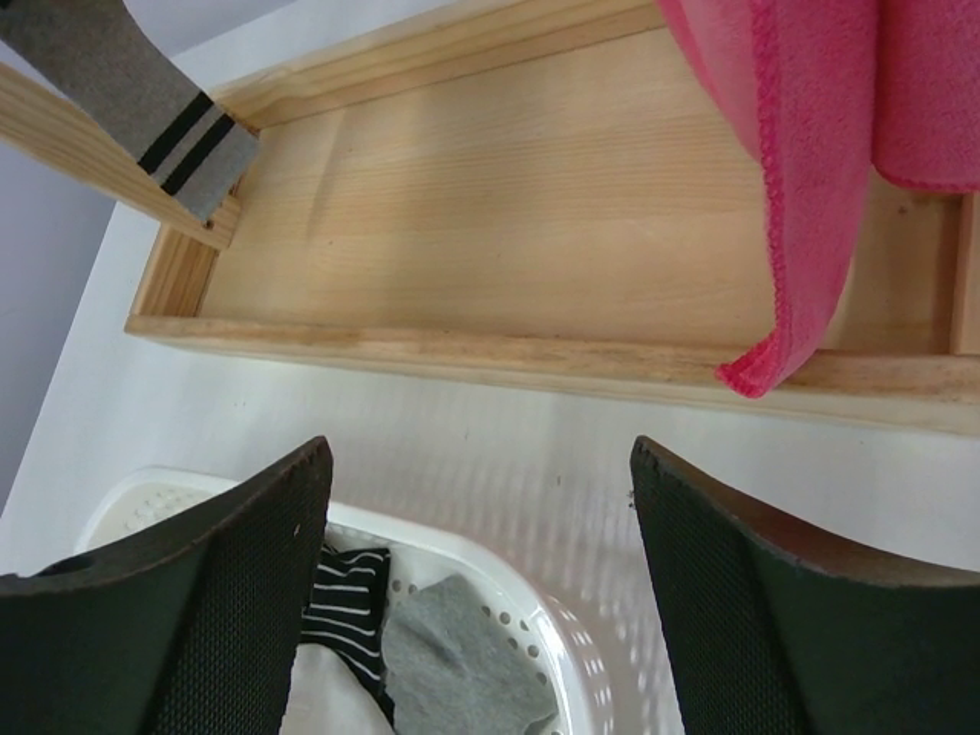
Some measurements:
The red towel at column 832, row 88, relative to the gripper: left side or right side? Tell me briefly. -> Hmm, right.
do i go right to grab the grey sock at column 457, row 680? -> No
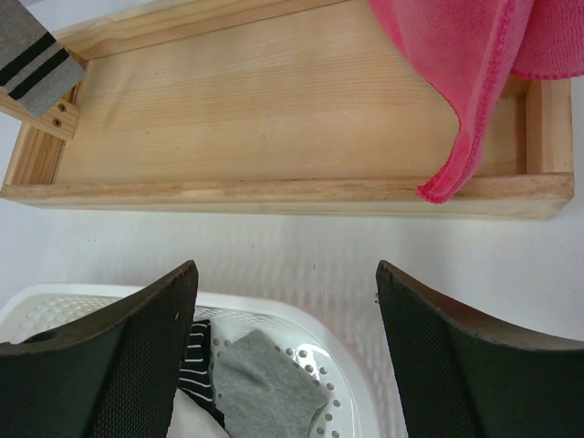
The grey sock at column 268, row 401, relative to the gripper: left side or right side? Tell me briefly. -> Hmm, left.
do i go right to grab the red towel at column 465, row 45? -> Yes
